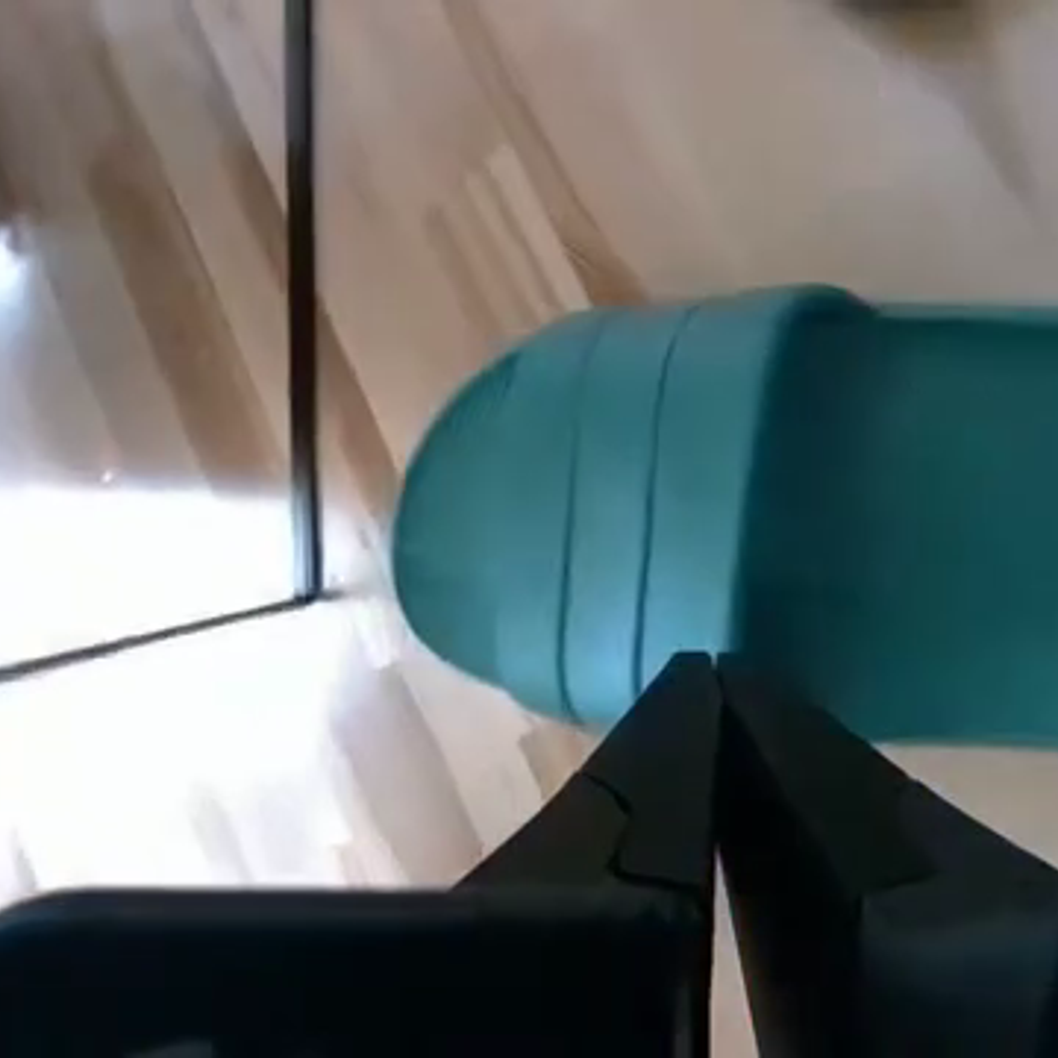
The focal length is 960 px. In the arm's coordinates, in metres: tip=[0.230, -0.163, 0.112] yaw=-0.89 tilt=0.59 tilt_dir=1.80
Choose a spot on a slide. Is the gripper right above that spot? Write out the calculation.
Slide: at (1021, 530)
Going straight down, the gripper lands at: (907, 609)
Error right in the image ≈ 0.017 m
Error up in the image ≈ 0.015 m
Image right, in the arm's axes = (cos(yaw), sin(yaw)) = (cos(-0.89), sin(-0.89)) = (0.629, -0.777)
Image up, in the arm's axes = (-sin(yaw), cos(yaw)) = (0.777, 0.629)
Move = error right × image right + error up × image up = 0.017 × (0.629, -0.777) + 0.015 × (0.777, 0.629) = (0.022, -0.004) m
Goal = tip + move = (0.230, -0.163) + (0.022, -0.004) = (0.252, -0.167) m
Length of the move = √(0.022² + (-0.004)²) = 0.022 m
Lined up (within 0.02 m)? 0.022 ≥ 0.02, so no
